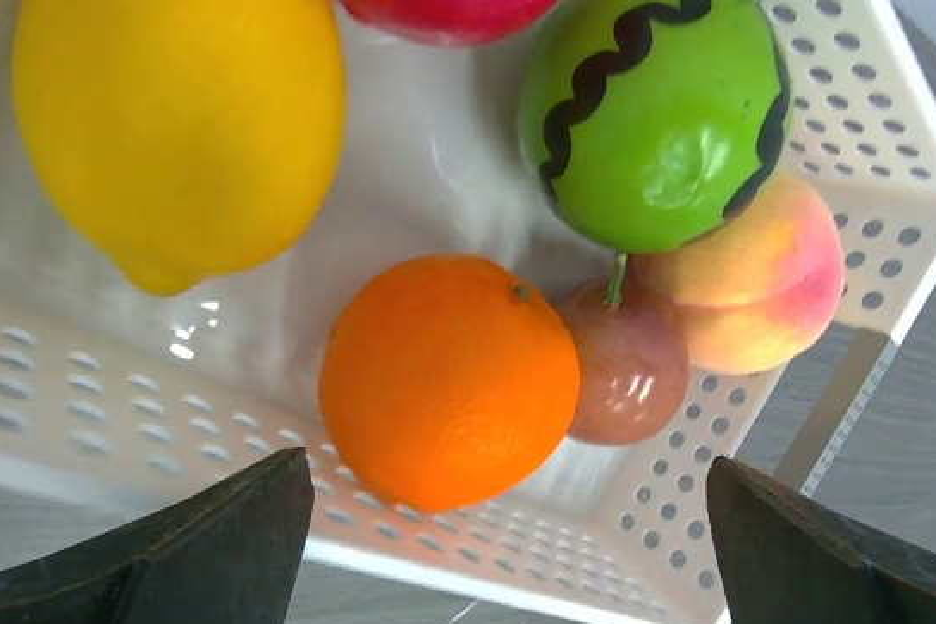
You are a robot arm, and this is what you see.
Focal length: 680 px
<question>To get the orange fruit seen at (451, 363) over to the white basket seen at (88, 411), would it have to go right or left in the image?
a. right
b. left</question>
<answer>b</answer>
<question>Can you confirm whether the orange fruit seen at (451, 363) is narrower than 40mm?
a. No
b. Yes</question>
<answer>a</answer>
